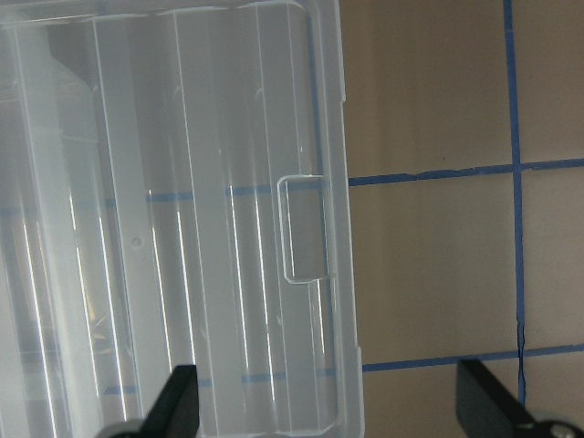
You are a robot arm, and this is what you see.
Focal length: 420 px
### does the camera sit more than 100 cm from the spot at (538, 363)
no

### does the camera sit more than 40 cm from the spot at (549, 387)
yes

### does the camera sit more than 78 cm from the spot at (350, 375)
no

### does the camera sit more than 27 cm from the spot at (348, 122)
yes

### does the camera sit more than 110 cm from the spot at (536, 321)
no

